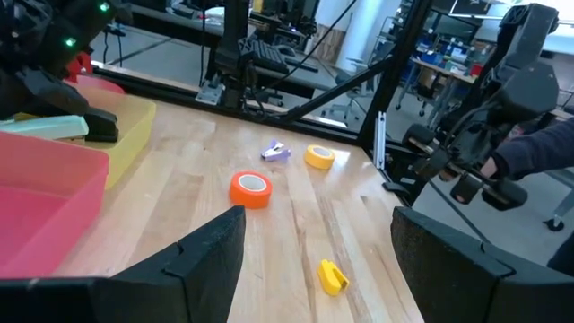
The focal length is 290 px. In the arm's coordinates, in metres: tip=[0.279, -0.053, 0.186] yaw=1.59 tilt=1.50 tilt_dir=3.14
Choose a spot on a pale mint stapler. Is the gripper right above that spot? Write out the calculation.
Pale mint stapler: at (46, 126)
Going straight down, the gripper lands: below the image
Error right in the image ≈ -0.287 m
Error up in the image ≈ 0.251 m
Image right, in the arm's axes = (cos(yaw), sin(yaw)) = (cos(1.59), sin(1.59)) = (-0.019, 1.000)
Image up, in the arm's axes = (-sin(yaw), cos(yaw)) = (-1.000, -0.019)
Move = error right × image right + error up × image up = -0.287 × (-0.019, 1.000) + 0.251 × (-1.000, -0.019) = (-0.246, -0.292) m
Goal = tip + move = (0.279, -0.053) + (-0.246, -0.292) = (0.033, -0.345) m
Length of the move = √((-0.246)² + (-0.292)²) = 0.382 m
Lined up (within 0.02 m)? 0.382 ≥ 0.02, so no
